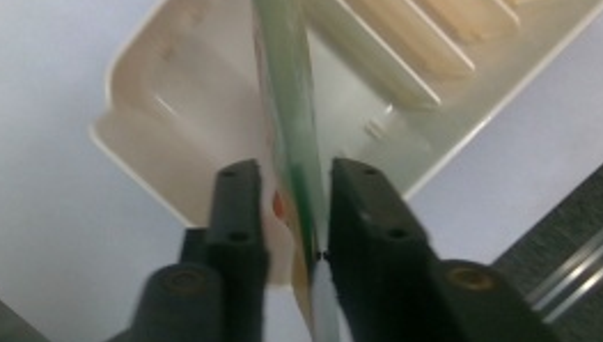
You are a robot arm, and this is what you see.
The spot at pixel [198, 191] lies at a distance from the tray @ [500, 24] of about 17.5 cm.
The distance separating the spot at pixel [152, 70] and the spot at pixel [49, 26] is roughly 6.7 cm.
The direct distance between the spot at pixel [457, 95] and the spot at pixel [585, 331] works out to 108.5 cm.
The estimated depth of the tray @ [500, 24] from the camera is 25.8 cm.
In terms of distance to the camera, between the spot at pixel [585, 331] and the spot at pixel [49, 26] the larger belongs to the spot at pixel [585, 331].
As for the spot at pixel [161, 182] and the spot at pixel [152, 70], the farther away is the spot at pixel [152, 70].
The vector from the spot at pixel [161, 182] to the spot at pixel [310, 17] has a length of 13.0 cm.
